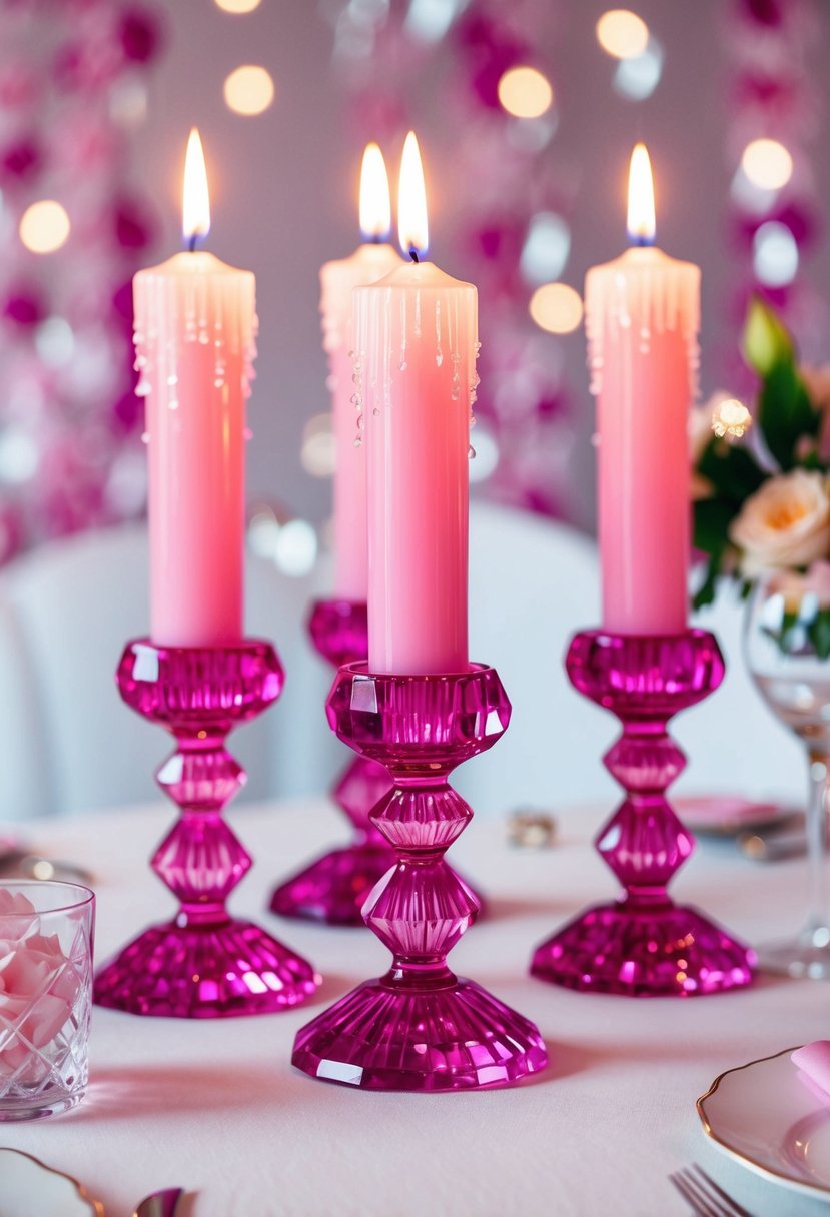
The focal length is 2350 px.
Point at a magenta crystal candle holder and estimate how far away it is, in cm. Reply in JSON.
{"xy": [422, 897], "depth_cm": 67.0}
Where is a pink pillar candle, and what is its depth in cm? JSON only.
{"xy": [195, 442], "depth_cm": 75.2}
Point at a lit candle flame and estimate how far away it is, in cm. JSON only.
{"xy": [411, 201], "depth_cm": 67.3}
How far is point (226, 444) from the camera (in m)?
0.758
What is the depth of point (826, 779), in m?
0.854
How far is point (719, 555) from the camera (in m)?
0.887
